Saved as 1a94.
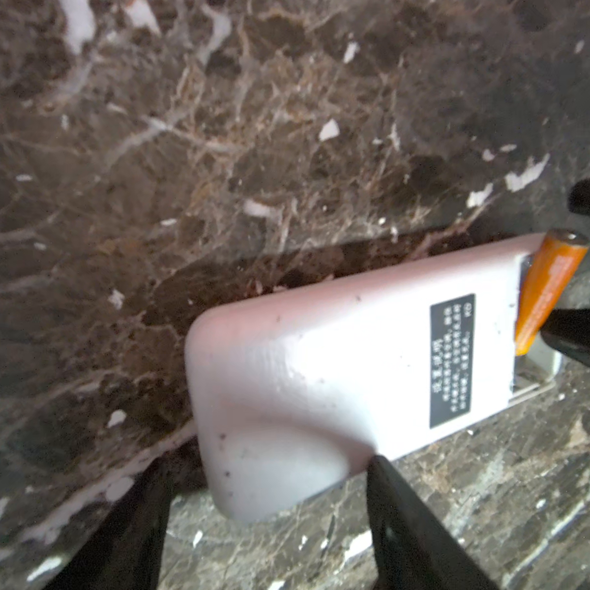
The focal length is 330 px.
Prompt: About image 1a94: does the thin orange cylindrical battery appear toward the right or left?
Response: right

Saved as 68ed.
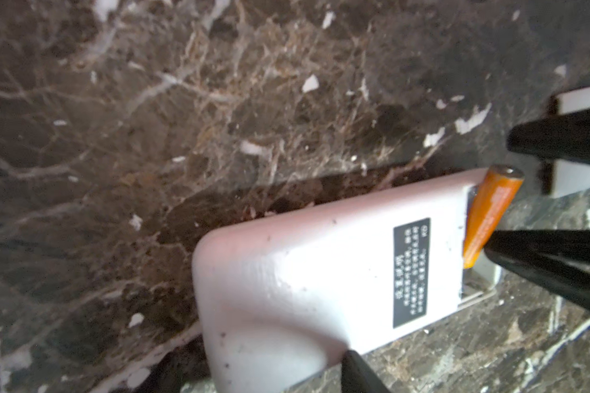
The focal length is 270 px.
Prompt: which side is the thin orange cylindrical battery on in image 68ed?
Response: right

